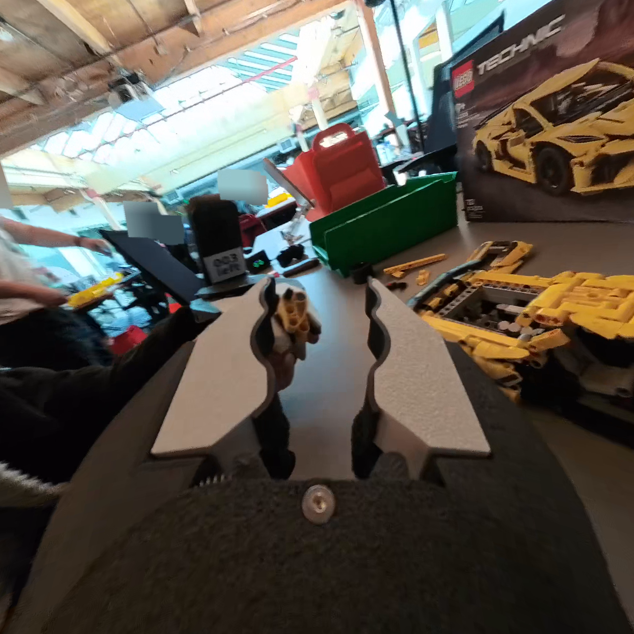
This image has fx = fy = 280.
Operator: the green bin at [384, 217] vs the red bag at [337, 178], which is further away
Robot: red bag
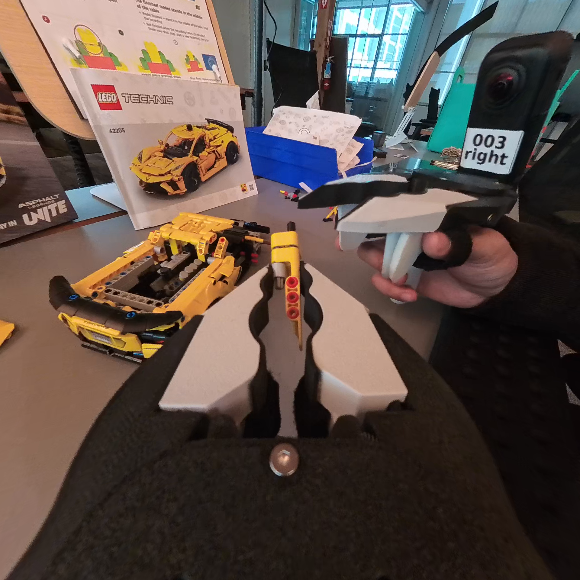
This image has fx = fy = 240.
Operator: the yellow brick sub-assembly at [291, 267] vs the grey table at [47, 392], which is further away
Robot: grey table
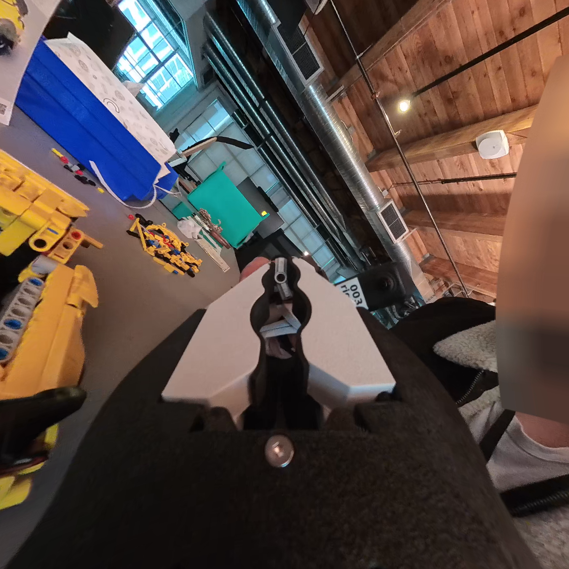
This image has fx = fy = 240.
Operator: the spot at pixel [301, 58] vs the tabletop at [132, 292], which is further away
Robot: spot at pixel [301, 58]
